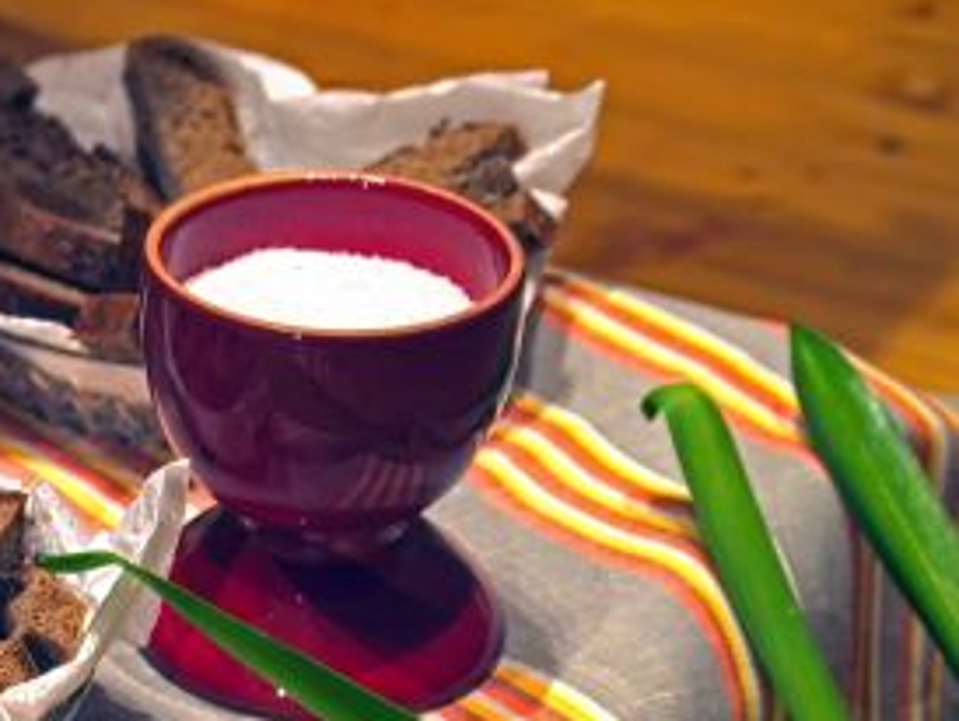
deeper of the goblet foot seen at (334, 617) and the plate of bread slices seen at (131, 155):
plate of bread slices
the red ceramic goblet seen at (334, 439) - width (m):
0.083
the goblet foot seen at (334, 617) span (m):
0.090
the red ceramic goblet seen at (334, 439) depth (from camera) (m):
0.955
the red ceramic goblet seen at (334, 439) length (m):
0.127
